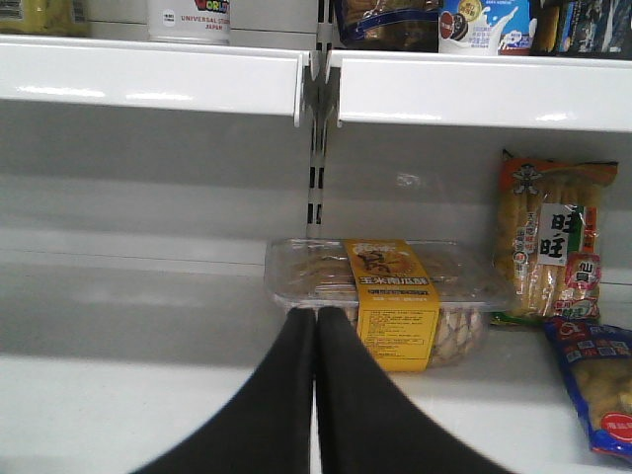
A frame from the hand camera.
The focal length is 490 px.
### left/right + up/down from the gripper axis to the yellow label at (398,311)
7.6 cm right; 15.9 cm down.

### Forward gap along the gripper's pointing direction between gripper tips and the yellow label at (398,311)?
27.3 cm.

